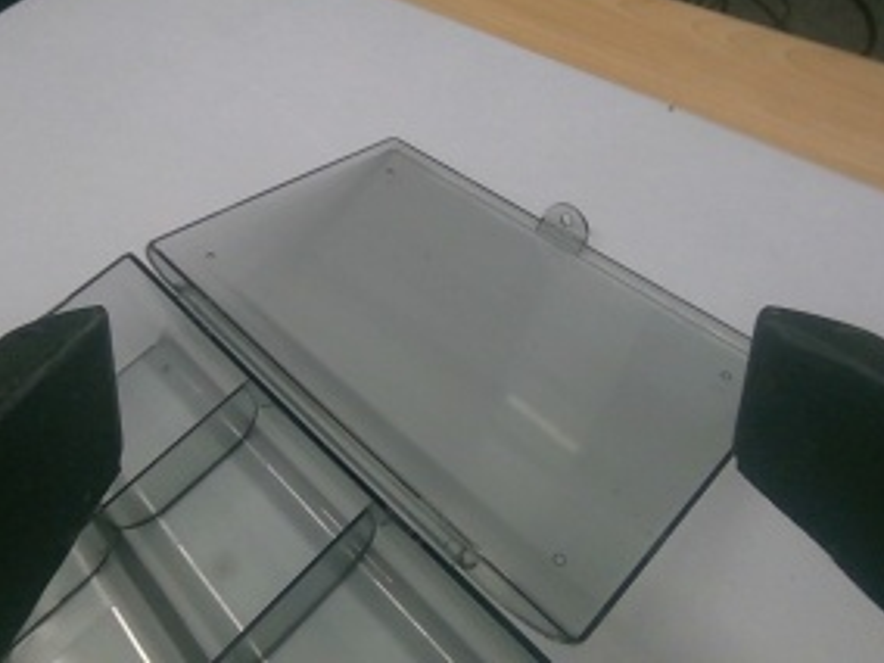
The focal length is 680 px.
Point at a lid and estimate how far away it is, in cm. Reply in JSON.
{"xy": [508, 381], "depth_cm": 23.0}
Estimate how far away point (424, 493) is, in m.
0.213
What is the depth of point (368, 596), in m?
0.197
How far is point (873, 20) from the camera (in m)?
1.330
